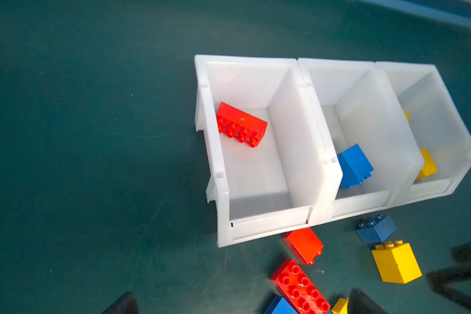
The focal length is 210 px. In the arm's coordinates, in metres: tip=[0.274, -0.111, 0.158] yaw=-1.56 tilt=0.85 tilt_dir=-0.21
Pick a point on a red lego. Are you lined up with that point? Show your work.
Red lego: pixel (290, 281)
Going straight down, the gripper lands at: (206, 273)
Error right in the image ~ 0.090 m
Error up in the image ~ -0.008 m
Image right, in the arm's axes = (cos(yaw), sin(yaw)) = (cos(-1.56), sin(-1.56)) = (0.011, -1.000)
Image up, in the arm's axes = (-sin(yaw), cos(yaw)) = (1.000, 0.011)
Move = error right * image right + error up * image up = 0.090 * (0.011, -1.000) + (-0.008) * (1.000, 0.011) = (-0.007, -0.090) m
Target = tip + move = (0.274, -0.111) + (-0.007, -0.090) = (0.267, -0.201) m
Length of the move = sqrt((-0.007)**2 + (-0.090)**2) = 0.090 m
Lined up (within 0.02 m)? 0.090 >= 0.02, so no
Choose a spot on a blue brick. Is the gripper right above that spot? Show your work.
Blue brick: pixel (376, 227)
Going straight down, the gripper lands at: (206, 273)
Error right in the image ~ 0.207 m
Error up in the image ~ 0.047 m
Image right, in the arm's axes = (cos(yaw), sin(yaw)) = (cos(-1.56), sin(-1.56)) = (0.011, -1.000)
Image up, in the arm's axes = (-sin(yaw), cos(yaw)) = (1.000, 0.011)
Move = error right * image right + error up * image up = 0.207 * (0.011, -1.000) + 0.047 * (1.000, 0.011) = (0.049, -0.206) m
Target = tip + move = (0.274, -0.111) + (0.049, -0.206) = (0.323, -0.317) m
Length of the move = sqrt(0.049**2 + (-0.206)**2) = 0.212 m
Lined up (within 0.02 m)? 0.212 >= 0.02, so no
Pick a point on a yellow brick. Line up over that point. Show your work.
Yellow brick: pixel (393, 256)
Going straight down, the gripper lands at: (206, 273)
Error right in the image ~ 0.223 m
Error up in the image ~ 0.015 m
Image right, in the arm's axes = (cos(yaw), sin(yaw)) = (cos(-1.56), sin(-1.56)) = (0.011, -1.000)
Image up, in the arm's axes = (-sin(yaw), cos(yaw)) = (1.000, 0.011)
Move = error right * image right + error up * image up = 0.223 * (0.011, -1.000) + 0.015 * (1.000, 0.011) = (0.017, -0.223) m
Target = tip + move = (0.274, -0.111) + (0.017, -0.223) = (0.291, -0.334) m
Length of the move = sqrt(0.017**2 + (-0.223)**2) = 0.224 m
Lined up already (within 0.02 m)? 0.224 >= 0.02, so no
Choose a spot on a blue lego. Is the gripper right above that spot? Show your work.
Blue lego: pixel (356, 166)
Going straight down, the gripper lands at: (206, 273)
Error right in the image ~ 0.173 m
Error up in the image ~ 0.111 m
Image right, in the arm's axes = (cos(yaw), sin(yaw)) = (cos(-1.56), sin(-1.56)) = (0.011, -1.000)
Image up, in the arm's axes = (-sin(yaw), cos(yaw)) = (1.000, 0.011)
Move = error right * image right + error up * image up = 0.173 * (0.011, -1.000) + 0.111 * (1.000, 0.011) = (0.113, -0.172) m
Target = tip + move = (0.274, -0.111) + (0.113, -0.172) = (0.387, -0.283) m
Length of the move = sqrt(0.113**2 + (-0.172)**2) = 0.206 m
Lined up (within 0.02 m)? 0.206 >= 0.02, so no
